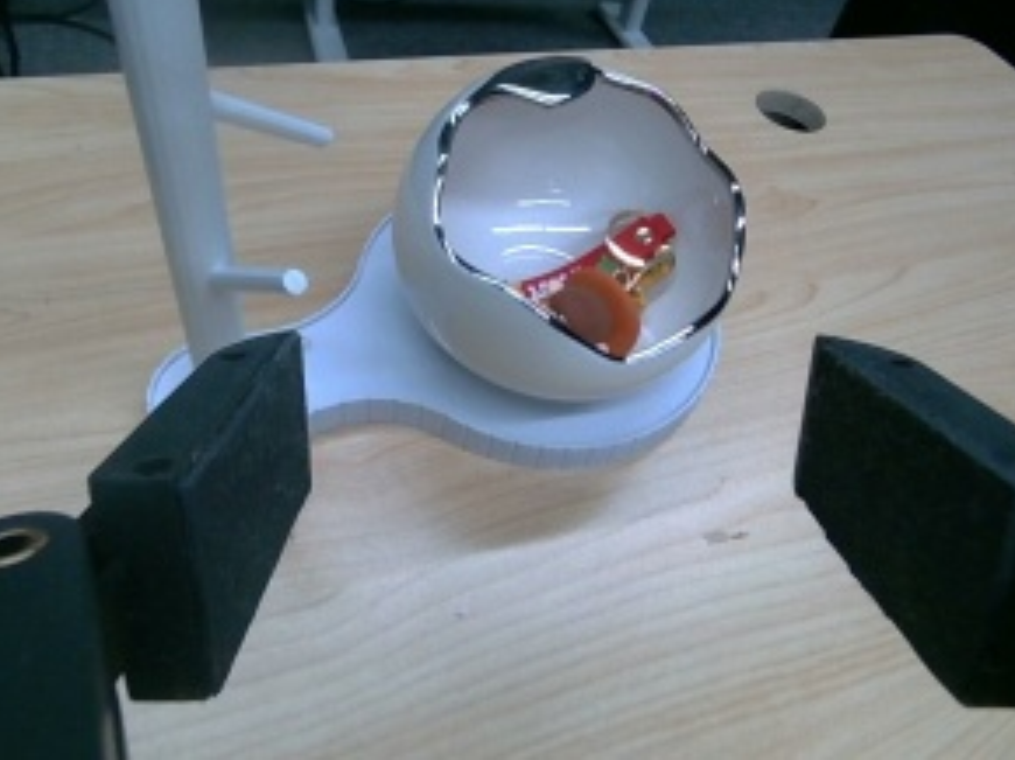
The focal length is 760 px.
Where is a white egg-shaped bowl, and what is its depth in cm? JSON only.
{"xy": [561, 145], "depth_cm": 32.4}
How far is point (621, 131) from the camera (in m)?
0.322
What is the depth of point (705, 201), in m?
0.316
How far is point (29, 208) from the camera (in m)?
0.356
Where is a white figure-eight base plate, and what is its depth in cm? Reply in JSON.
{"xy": [386, 380], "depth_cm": 30.7}
